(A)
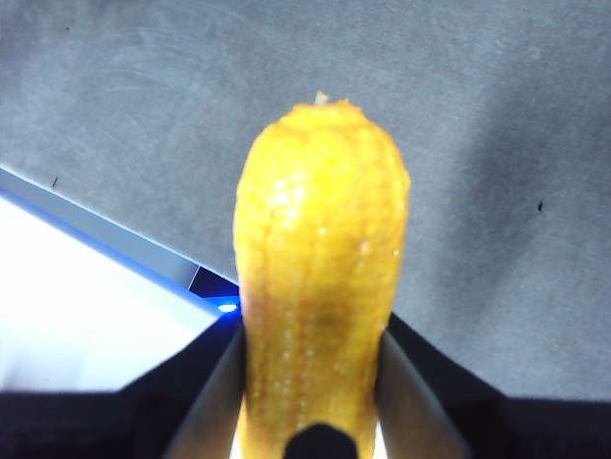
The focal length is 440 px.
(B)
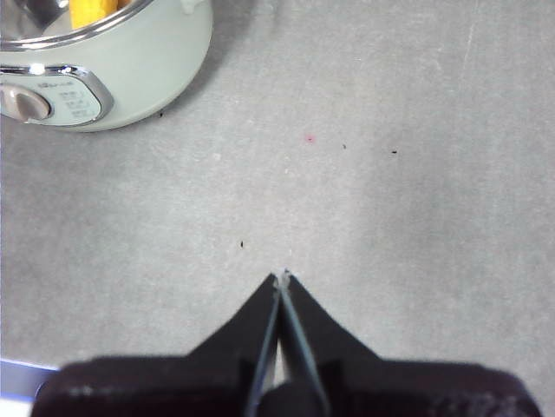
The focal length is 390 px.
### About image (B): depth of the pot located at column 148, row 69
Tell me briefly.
13.4 inches from the camera.

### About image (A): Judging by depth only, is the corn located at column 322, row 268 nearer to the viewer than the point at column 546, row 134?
Yes

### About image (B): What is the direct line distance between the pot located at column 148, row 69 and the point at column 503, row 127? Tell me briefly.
Best guess: 14.5 inches.

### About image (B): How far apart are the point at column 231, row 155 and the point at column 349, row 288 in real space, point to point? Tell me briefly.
Looks like 7.0 inches.

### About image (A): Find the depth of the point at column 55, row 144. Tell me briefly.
Somewhere near 13.8 inches.

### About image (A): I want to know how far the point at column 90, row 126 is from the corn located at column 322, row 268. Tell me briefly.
roughly 12.4 inches

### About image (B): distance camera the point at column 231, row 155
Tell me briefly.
I'd estimate 15.9 inches.

